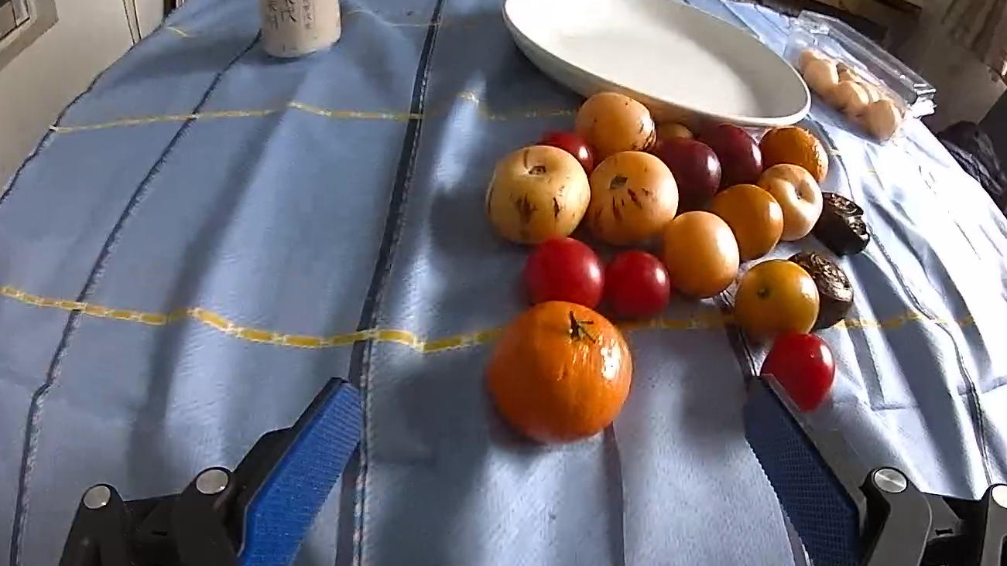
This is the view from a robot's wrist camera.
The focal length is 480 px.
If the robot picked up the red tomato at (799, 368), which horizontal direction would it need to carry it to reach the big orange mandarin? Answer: left
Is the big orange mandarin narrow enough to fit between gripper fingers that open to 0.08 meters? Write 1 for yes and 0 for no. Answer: 1
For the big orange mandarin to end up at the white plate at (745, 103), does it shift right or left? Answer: right
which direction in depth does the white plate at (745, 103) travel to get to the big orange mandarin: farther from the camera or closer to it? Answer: closer
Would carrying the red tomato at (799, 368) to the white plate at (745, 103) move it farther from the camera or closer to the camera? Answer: farther
